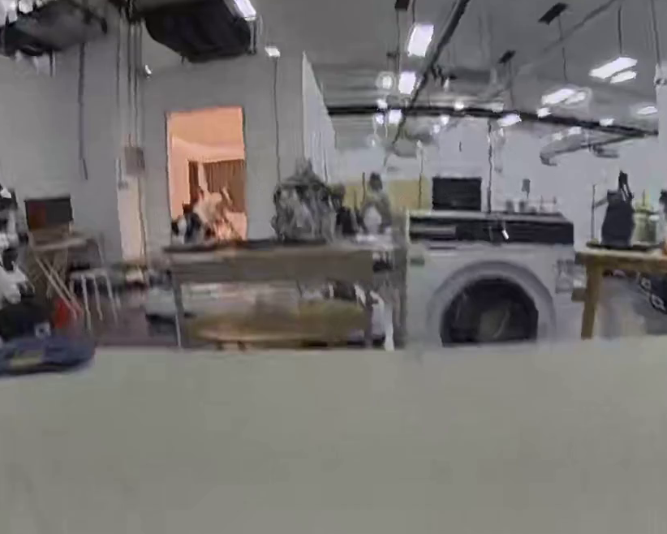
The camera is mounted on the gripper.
camera depth of the surface at <617, 300> - 4.65m
the surface at <75, 207> minus the surface at <169, 479> depth - 5.20m
farther object (the surface at <283, 159> | the surface at <436, 324>) - the surface at <283, 159>
the surface at <75, 207> to the surface at <169, 479> dist - 6.26m
3D distance between the surface at <617, 300> and the surface at <582, 424> - 4.97m
